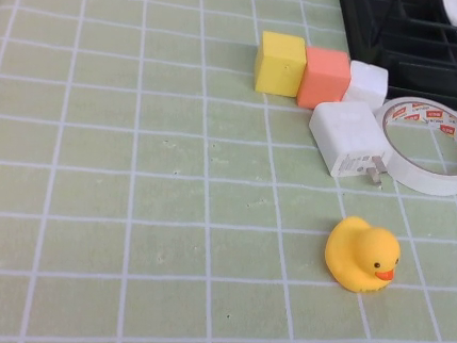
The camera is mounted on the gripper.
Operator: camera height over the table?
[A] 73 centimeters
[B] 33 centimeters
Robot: [B] 33 centimeters
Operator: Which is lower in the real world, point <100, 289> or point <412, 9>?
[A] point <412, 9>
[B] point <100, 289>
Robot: [B] point <100, 289>
